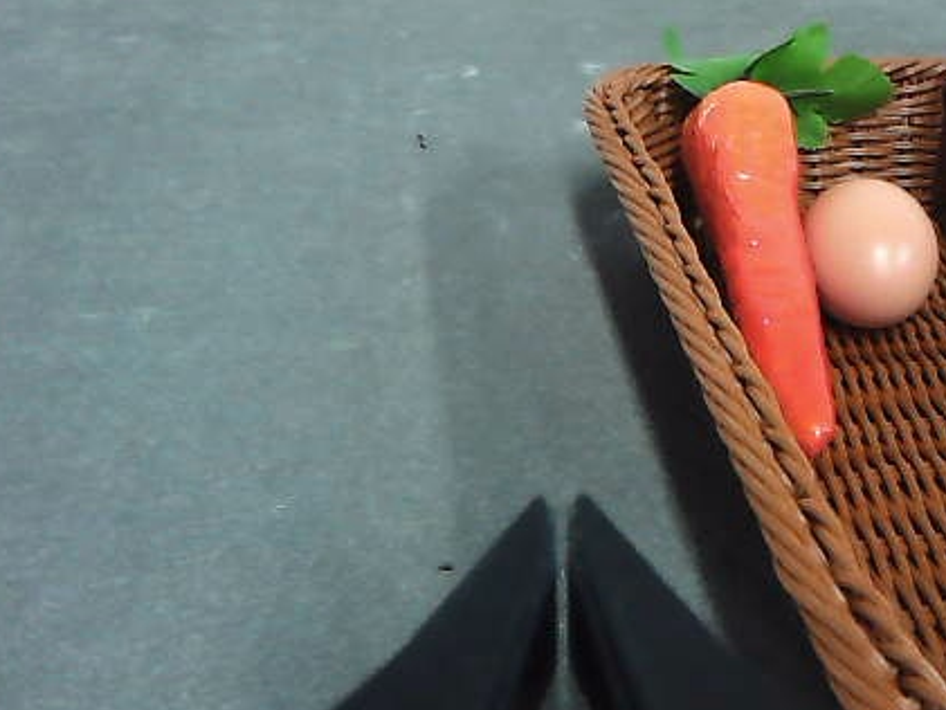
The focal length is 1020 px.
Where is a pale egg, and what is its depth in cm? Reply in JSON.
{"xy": [872, 246], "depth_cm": 31.9}
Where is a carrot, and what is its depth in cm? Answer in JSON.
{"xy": [738, 133], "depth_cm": 33.7}
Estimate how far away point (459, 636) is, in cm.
8.8
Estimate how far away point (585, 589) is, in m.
0.10
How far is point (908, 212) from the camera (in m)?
0.33
